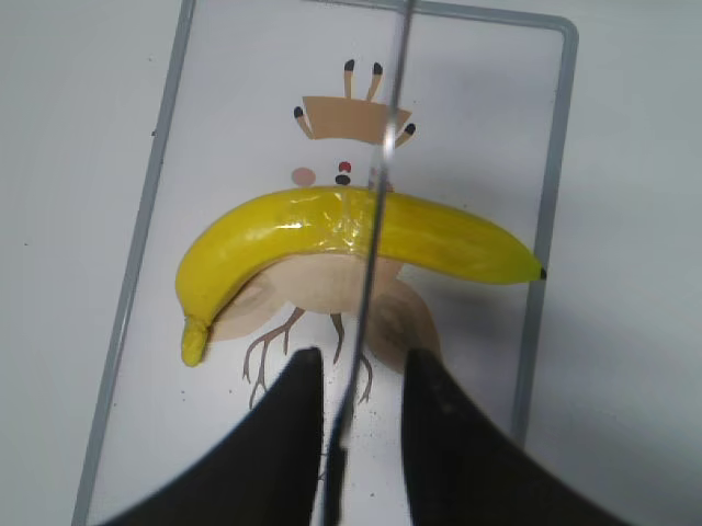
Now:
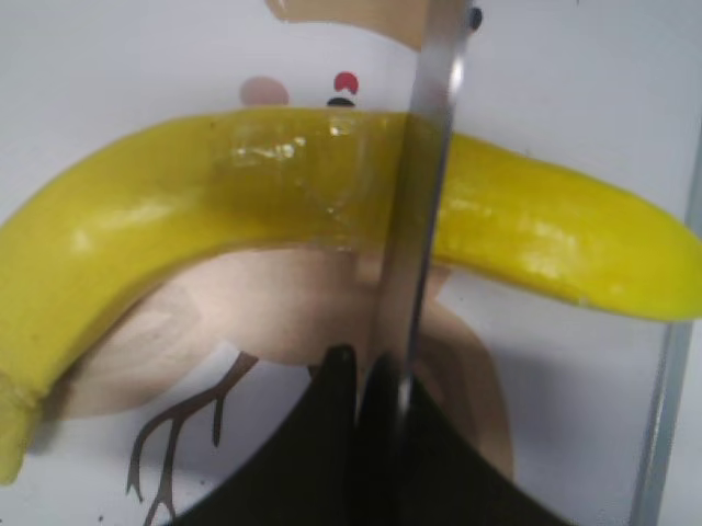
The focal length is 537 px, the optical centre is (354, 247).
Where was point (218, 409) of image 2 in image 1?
[286, 336]
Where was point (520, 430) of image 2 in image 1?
[448, 343]
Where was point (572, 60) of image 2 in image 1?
[461, 144]
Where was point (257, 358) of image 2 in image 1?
[304, 310]
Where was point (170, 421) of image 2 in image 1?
[263, 342]
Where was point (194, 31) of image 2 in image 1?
[270, 149]
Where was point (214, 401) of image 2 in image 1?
[283, 332]
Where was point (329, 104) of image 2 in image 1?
[336, 179]
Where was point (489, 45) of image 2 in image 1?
[415, 141]
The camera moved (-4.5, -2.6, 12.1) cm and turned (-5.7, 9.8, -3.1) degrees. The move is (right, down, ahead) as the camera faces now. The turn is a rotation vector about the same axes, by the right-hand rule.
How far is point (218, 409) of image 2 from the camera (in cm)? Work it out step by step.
Same point in image 1: (286, 336)
Lens distortion: small
Corrected for the turn = (286, 336) rotated by (5.7, -9.8, 3.1) degrees = (188, 278)
Shift in y = 278 - 409 = -131 px
Pixels from centre = 278 - 247 = 31 px
Depth = (focal length × move down - pixels from centre × move ahead) / shift = (537 × (-2.6) - 31 × 12.1) / (-131) = (-1396.2 - 375.1) / (-131) = -1771.3 / (-131) = 13.5 cm
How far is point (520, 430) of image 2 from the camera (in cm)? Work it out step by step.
Same point in image 1: (448, 343)
Lens distortion: small
Corrected for the turn = (448, 343) rotated by (5.7, -9.8, 3.1) degrees = (351, 290)
Shift in x = 351 - 520 = -169 px
Pixels from centre = 351 - 354 = -3 px
Depth = (focal length × move right - pixels from centre × move ahead) / shift = (537 × (-4.5) - (-3) × 12.1) / (-169) = (-2416.5 - (-36.3)) / (-169) = -2380.2 / (-169) = 14.1 cm
